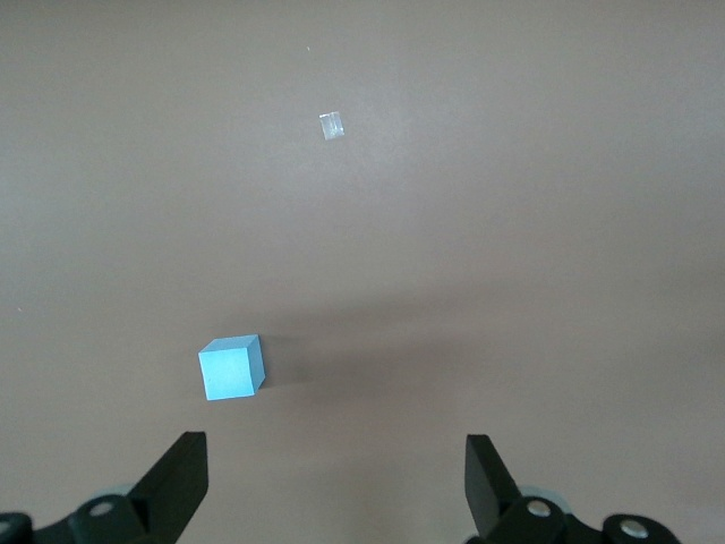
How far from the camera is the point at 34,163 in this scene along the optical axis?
54.6 centimetres

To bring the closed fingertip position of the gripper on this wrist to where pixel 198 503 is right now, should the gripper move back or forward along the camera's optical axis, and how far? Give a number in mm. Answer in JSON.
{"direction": "back", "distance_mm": 21}

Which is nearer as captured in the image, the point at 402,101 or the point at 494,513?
the point at 494,513

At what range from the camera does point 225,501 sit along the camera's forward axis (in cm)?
62.1

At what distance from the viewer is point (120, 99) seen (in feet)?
1.750

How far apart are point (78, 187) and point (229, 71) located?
24.1 cm

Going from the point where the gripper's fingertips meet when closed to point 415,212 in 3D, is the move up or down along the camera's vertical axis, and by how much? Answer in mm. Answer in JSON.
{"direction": "up", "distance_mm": 144}

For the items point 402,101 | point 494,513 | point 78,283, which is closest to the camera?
point 494,513

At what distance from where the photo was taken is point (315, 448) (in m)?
0.608

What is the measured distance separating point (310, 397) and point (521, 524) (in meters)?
0.520

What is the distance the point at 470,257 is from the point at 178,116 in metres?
0.406

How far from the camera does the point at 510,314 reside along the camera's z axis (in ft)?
1.895

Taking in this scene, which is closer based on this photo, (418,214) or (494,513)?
(494,513)

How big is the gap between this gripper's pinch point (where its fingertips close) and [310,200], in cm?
42.5

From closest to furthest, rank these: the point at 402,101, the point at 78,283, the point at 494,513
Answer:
1. the point at 494,513
2. the point at 402,101
3. the point at 78,283

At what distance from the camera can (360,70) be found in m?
0.529

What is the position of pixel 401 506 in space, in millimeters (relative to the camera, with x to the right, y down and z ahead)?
(51, 326, 622)

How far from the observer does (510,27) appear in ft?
1.710

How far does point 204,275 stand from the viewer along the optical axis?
569mm

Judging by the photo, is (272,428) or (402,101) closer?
(402,101)

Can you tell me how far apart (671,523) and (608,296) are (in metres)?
0.353

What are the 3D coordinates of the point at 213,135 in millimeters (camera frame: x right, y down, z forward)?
(-189, -175, 541)

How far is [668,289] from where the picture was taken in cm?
57.2

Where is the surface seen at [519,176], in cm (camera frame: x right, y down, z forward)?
(19.2, -12.6, 54.9)

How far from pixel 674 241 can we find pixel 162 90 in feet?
2.209

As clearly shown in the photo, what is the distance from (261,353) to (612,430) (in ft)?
1.622

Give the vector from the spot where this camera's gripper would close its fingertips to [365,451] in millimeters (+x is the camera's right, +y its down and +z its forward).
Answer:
(9, 180, 444)
